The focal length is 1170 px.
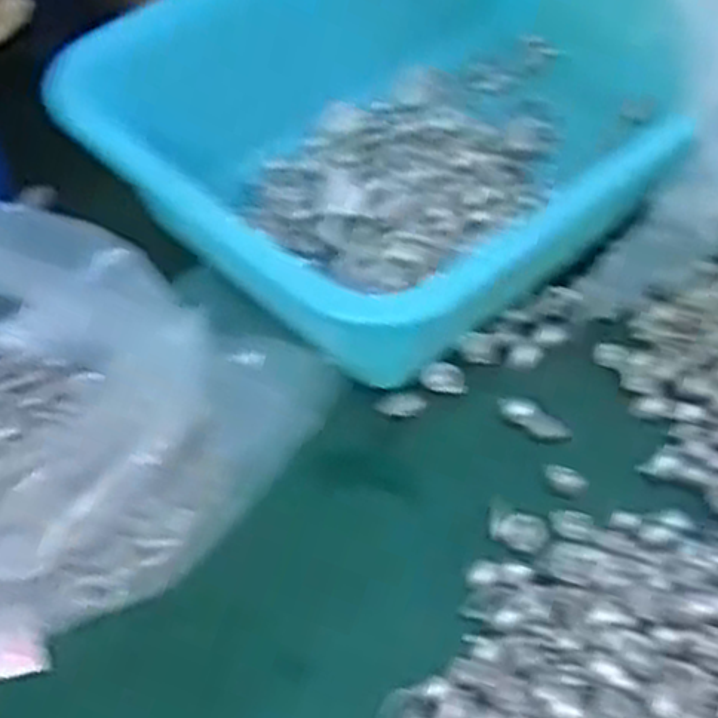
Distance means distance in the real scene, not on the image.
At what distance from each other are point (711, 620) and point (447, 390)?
135 mm

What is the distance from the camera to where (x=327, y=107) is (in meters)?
0.54

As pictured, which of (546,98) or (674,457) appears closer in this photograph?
(674,457)

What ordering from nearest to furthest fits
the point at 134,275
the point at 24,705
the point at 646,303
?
1. the point at 24,705
2. the point at 134,275
3. the point at 646,303

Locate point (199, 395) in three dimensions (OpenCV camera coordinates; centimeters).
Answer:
(-5.6, 1.3, 42.1)

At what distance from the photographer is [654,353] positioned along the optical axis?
443 millimetres

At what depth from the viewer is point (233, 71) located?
1.693 ft

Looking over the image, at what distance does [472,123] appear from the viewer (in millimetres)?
533

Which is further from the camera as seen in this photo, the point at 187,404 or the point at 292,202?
the point at 292,202

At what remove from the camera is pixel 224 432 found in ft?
1.37

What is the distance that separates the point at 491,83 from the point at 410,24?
47mm

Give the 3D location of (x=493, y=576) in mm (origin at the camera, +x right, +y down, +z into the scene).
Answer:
(44, 72, 380)

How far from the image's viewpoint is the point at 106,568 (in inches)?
15.29

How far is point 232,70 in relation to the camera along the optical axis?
515 mm

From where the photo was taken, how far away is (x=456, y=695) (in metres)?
0.35

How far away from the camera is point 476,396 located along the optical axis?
0.43 metres

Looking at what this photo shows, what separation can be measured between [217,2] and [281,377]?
0.563ft

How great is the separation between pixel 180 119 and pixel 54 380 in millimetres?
138

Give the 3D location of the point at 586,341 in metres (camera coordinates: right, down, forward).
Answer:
(0.088, -0.007, 0.450)

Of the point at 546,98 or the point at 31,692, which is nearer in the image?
the point at 31,692

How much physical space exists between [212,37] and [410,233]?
11.7 cm

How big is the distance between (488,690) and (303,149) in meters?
0.26

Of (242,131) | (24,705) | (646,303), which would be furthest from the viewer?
(242,131)
